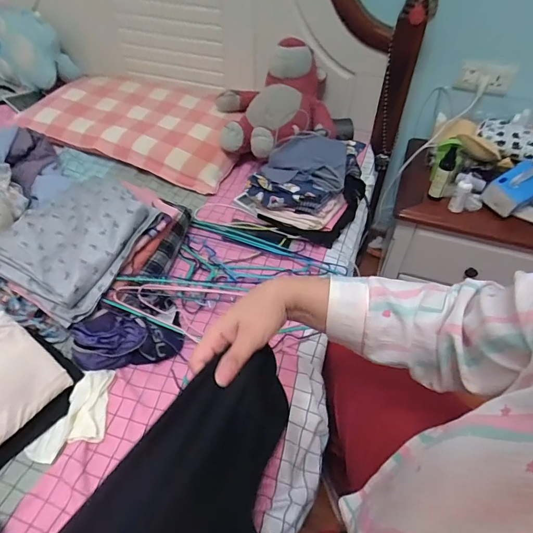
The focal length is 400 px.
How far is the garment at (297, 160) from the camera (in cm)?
93.5
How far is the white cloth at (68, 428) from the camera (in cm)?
65.2
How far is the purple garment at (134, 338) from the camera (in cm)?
73.4
